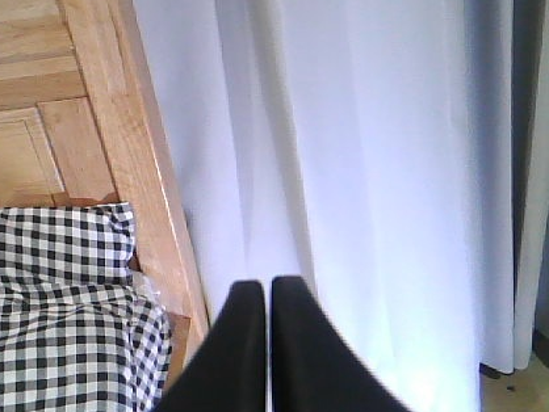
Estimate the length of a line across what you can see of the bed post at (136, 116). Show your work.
Real span ~ 7.3 cm
Edge pixels: (99, 126), (158, 111)
Apparent span = sqrt((158 - 99)**2 + (126 - 111)**2) = 61 px
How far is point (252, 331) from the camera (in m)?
0.10
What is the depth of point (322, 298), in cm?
92.8
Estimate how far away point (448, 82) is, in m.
0.84
